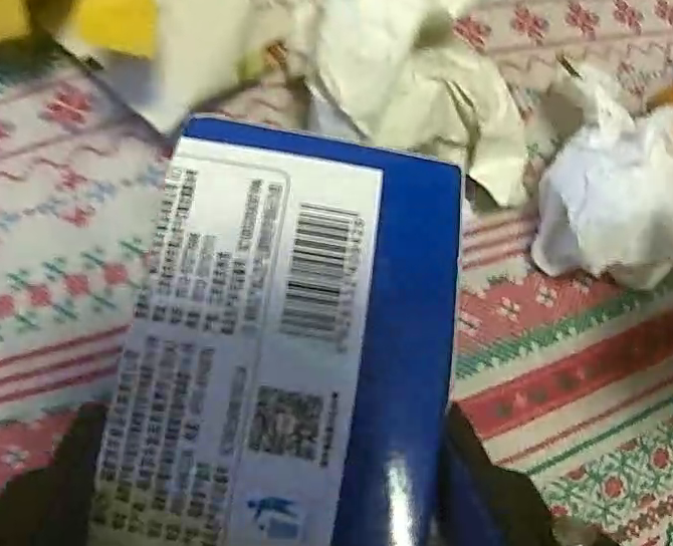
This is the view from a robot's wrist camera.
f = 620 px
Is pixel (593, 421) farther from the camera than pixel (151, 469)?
yes
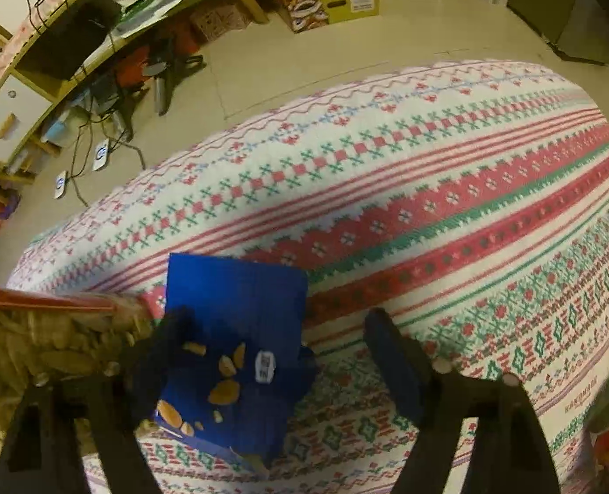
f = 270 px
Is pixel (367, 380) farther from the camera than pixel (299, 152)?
no
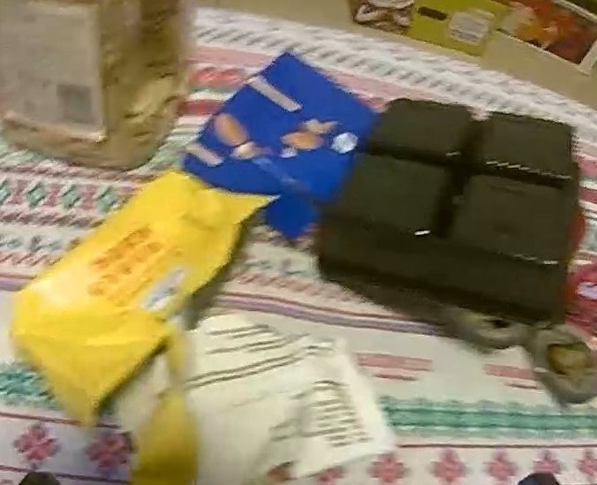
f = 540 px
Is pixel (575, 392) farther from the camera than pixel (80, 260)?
yes
